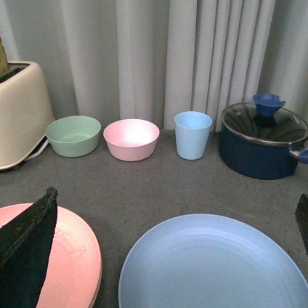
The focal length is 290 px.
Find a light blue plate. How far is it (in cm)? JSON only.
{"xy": [216, 268], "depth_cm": 37.9}
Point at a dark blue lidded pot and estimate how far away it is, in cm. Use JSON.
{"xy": [263, 137], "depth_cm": 51.4}
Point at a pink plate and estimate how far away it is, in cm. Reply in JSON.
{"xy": [74, 253], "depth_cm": 38.6}
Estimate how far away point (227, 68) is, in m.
0.62
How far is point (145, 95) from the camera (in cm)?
67.6
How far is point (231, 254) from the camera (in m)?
0.40
